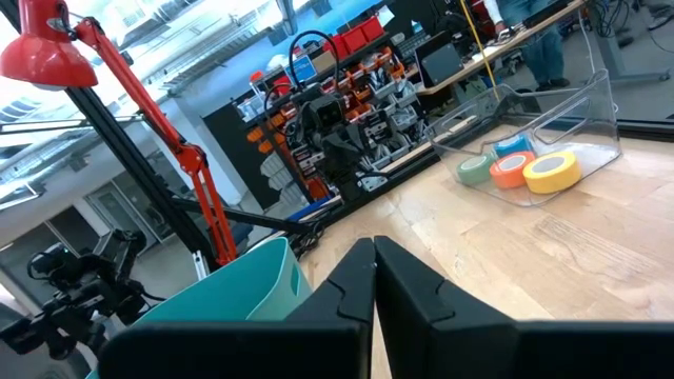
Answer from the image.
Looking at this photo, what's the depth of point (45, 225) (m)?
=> 4.563 meters.
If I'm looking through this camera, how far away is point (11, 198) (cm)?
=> 444.4 centimeters.
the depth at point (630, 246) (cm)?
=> 30.3 centimeters.
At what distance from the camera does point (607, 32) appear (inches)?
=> 112.0 inches.
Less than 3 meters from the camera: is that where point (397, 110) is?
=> Yes.
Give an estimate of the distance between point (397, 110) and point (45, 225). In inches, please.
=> 196.6 inches.
